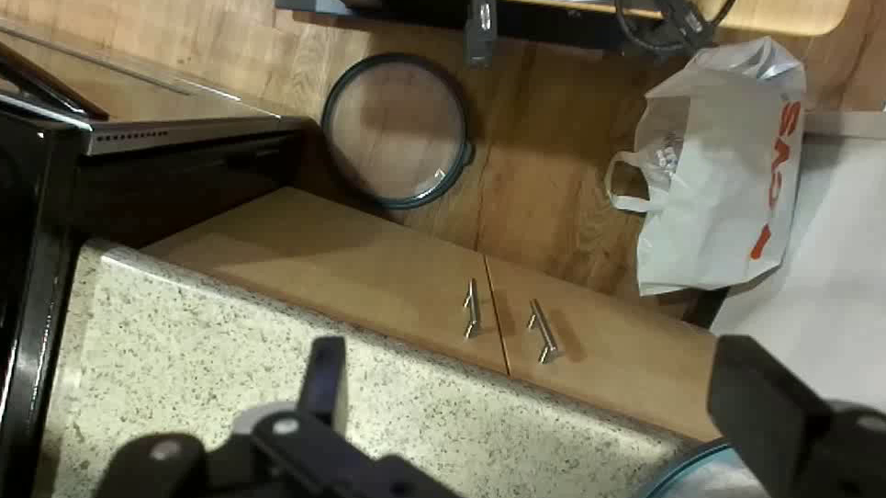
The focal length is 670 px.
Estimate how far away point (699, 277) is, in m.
1.124
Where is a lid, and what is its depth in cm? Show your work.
Position in the image: (393, 113)
Edges: (370, 58), (425, 202)
Span in the image = √((425 − 370)² + (202 − 58)²) = 154 px
Actual span ≈ 30.3 cm
Distance = focal length × actual span / span in the image = 670 × 30.3 / 154 = 131.8 cm
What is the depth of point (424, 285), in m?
0.932
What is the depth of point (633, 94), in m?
1.329
